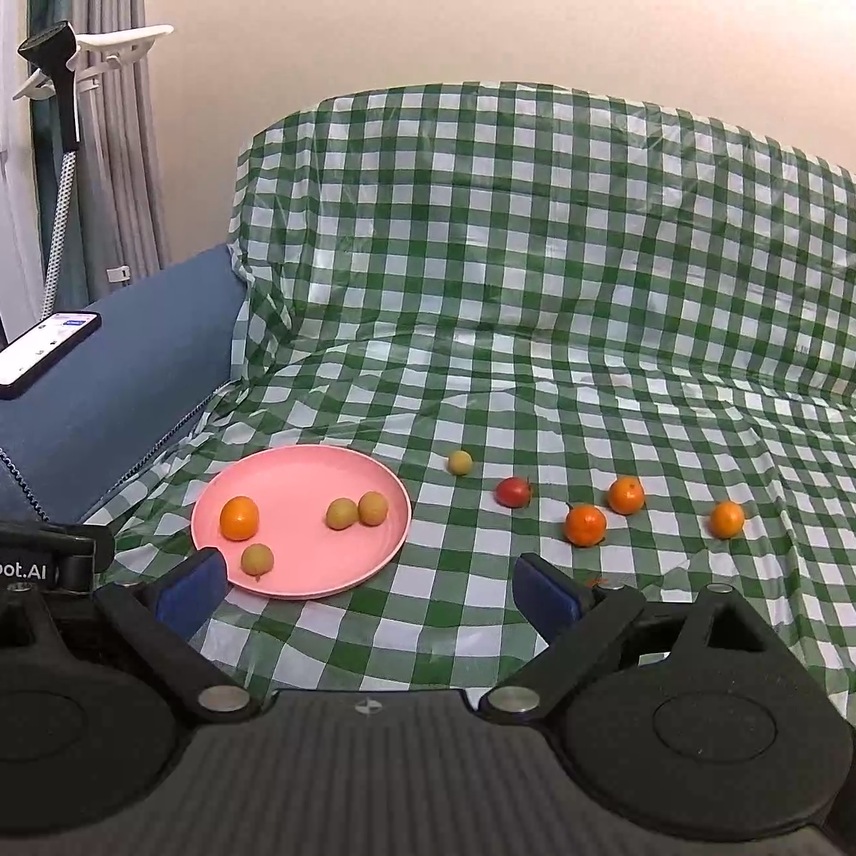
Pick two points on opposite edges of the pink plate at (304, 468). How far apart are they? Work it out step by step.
Real size ~ 20.1 cm
Edge pixels: (190, 522), (410, 522)
Apparent size = 410 - 190 = 220 px
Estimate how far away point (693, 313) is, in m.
0.663
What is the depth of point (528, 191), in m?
0.669
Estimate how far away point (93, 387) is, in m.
0.429
